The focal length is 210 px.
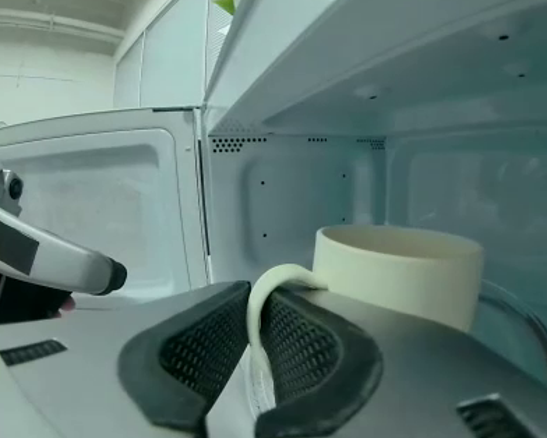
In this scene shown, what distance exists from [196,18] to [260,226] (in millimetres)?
1573

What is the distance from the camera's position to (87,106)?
6.051ft

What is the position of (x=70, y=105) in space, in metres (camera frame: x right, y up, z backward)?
(-2.508, 1.276, -1.679)

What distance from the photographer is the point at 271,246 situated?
0.888 ft

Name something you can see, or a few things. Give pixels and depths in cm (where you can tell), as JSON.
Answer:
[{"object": "microwave", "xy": [486, 6]}, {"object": "cup", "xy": [408, 274], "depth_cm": 7.8}, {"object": "glass turntable", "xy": [530, 336]}]

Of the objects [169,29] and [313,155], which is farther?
[169,29]

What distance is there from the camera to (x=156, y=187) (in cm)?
19.4

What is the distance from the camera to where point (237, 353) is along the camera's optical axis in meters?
0.102

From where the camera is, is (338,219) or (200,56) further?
(200,56)

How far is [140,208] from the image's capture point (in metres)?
0.196

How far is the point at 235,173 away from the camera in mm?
208

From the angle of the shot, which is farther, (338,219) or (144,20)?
(144,20)

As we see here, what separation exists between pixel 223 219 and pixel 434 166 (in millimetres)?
271

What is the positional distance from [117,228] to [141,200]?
42mm

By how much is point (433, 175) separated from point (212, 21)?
1.399m

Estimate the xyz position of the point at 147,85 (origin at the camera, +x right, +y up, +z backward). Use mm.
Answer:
(-1124, 1141, -1433)

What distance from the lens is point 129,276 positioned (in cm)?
21.0

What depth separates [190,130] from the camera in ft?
0.601
